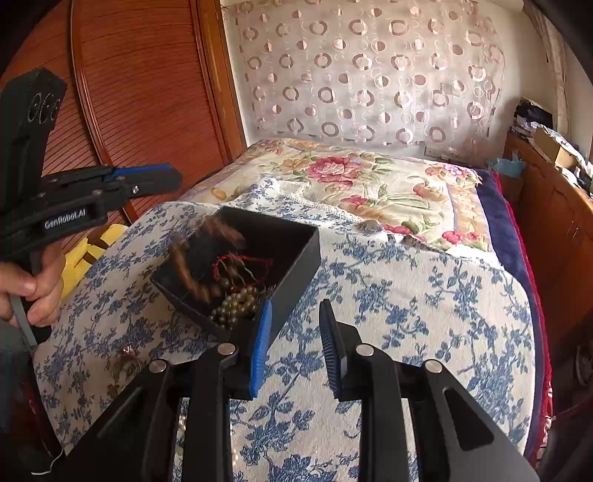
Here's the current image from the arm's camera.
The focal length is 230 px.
- farther from viewpoint pixel (425, 358) vs the floral quilt at (371, 178): The floral quilt at (371, 178).
- pixel (395, 134) / pixel (239, 429) distance: 2.047 metres.
- Euclidean the floral quilt at (371, 178)–pixel (356, 410): 0.982 metres.
- lens-to-pixel (395, 134) distance: 1.607 metres.
- pixel (356, 410) depth: 0.143 metres.
- depth to pixel (391, 253): 0.255 metres.
- nearer to lens (pixel (161, 284) / pixel (231, 176)): Pixel (161, 284).
- pixel (239, 429) depth (from camera): 0.140 metres.
